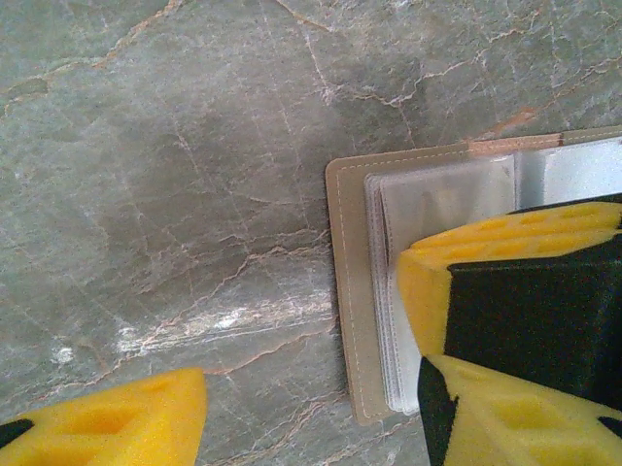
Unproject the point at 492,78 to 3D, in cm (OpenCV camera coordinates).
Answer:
(7.2, -6.0, 14.6)

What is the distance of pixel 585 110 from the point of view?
0.532ft

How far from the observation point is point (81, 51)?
10.8cm

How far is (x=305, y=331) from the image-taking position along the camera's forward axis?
147 mm

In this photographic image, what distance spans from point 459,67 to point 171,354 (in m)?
0.148

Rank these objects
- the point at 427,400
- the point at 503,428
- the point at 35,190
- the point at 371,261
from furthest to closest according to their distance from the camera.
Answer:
the point at 371,261
the point at 35,190
the point at 427,400
the point at 503,428

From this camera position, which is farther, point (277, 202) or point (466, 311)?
point (277, 202)

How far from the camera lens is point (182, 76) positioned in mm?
116

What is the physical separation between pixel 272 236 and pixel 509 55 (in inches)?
4.52

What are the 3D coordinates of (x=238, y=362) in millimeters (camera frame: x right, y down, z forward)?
(-25, 48, 142)

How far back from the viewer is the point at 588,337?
0.078 m

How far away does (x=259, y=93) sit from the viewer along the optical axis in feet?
0.405

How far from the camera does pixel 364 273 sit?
149 millimetres

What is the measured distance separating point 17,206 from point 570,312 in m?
0.146

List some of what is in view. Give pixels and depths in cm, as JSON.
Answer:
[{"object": "bare grey marble-look table", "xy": [176, 146], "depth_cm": 12.0}, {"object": "open tan-brown folding card holder", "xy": [345, 291], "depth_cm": 14.8}]

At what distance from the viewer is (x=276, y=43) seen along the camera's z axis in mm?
122

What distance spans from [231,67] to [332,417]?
140 millimetres

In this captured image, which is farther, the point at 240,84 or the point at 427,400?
the point at 240,84
